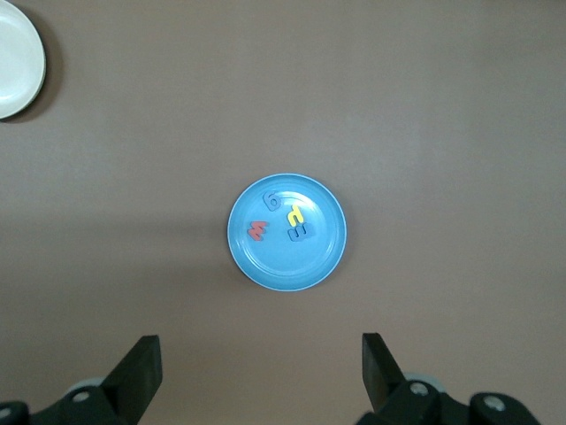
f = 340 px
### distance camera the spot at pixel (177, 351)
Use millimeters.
Roughly 615 mm

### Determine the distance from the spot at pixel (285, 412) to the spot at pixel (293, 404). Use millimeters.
Roughly 21 mm

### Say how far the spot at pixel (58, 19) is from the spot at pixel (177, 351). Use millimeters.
Roughly 606 mm

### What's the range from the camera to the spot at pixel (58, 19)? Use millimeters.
Roughly 570 mm

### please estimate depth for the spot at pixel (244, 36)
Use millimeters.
Roughly 564 mm

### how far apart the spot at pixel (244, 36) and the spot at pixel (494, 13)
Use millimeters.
Roughly 407 mm

